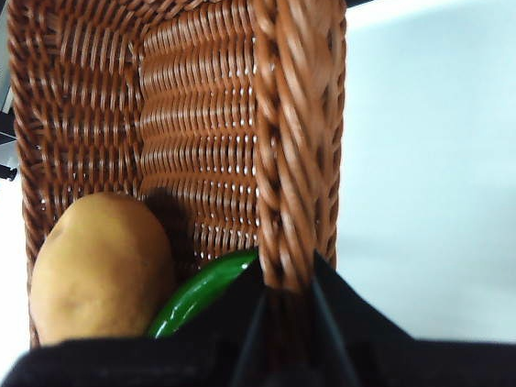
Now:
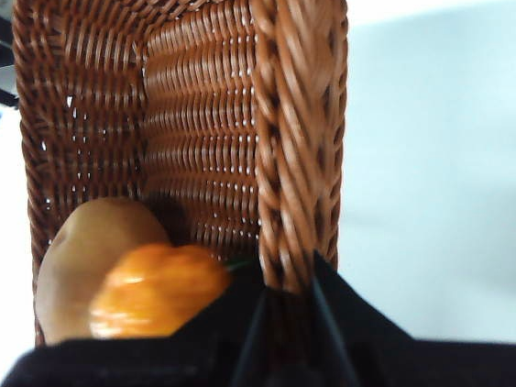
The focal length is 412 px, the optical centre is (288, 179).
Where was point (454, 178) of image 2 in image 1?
[389, 219]
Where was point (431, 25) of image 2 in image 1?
[363, 82]
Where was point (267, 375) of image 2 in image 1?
on the gripper
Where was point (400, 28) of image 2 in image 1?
hidden
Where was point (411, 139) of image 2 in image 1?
[353, 186]
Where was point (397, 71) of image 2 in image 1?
hidden
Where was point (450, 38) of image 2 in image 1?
[379, 94]
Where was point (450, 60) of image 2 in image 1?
[380, 113]
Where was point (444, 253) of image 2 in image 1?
[385, 289]
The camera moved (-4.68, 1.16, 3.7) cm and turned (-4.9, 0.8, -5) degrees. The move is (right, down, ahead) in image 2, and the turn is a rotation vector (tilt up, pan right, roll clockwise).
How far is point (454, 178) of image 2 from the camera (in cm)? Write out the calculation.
Match in image 1: (389, 219)
Lens distortion: small
Corrected for the turn = (389, 219) rotated by (4.9, -0.8, 5) degrees = (380, 192)
Disparity in x = 380 - 454 = -74 px
Pixels from centre = 380 - 288 = 92 px
Depth = (focal length × move right - pixels from centre × move ahead) / disparity = (412 × (-4.68) - 92 × 3.7) / (-74) = (-1928.16 - 340.4) / (-74) = -2268.56 / (-74) = 30.7 cm
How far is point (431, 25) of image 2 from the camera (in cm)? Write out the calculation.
Match in image 1: (363, 82)
Lens distortion: small
Corrected for the turn = (363, 82) rotated by (4.9, -0.8, 5) degrees = (369, 51)
Disparity in x = 369 - 431 = -62 px
Pixels from centre = 369 - 288 = 81 px
Depth = (focal length × move right - pixels from centre × move ahead) / disparity = (412 × (-4.68) - 81 × 3.7) / (-62) = (-1928.16 - 299.7) / (-62) = -2227.86 / (-62) = 35.9 cm
